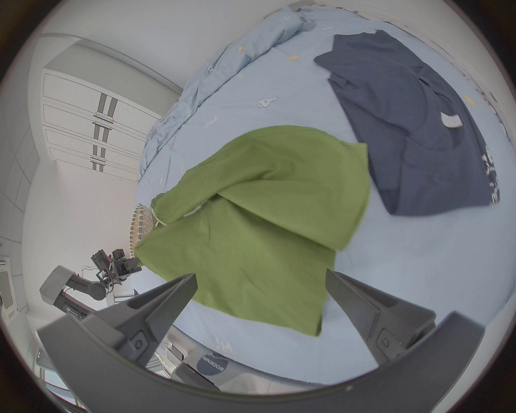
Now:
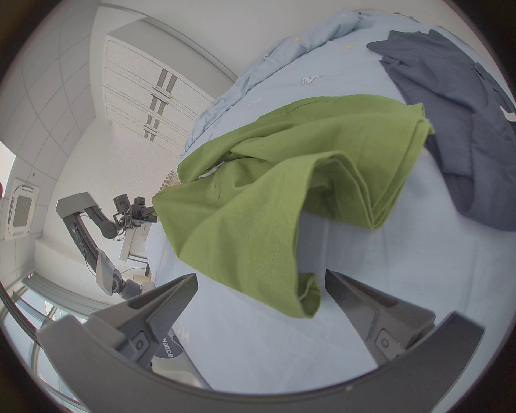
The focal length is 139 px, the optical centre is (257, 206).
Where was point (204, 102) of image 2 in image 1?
[151, 120]
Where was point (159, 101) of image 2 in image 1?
[102, 128]
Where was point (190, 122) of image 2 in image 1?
[139, 142]
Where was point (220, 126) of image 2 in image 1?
[177, 148]
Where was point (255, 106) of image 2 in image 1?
[213, 128]
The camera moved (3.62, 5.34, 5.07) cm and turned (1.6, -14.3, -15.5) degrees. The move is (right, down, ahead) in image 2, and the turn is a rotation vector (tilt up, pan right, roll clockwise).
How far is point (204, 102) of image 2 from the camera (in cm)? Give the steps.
Same point in image 1: (151, 120)
Lens distortion: too large to triangulate
Estimated depth ≈ 117.5 cm
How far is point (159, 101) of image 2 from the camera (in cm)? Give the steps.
Same point in image 1: (102, 128)
Lens distortion: too large to triangulate
Estimated depth ≈ 113.8 cm
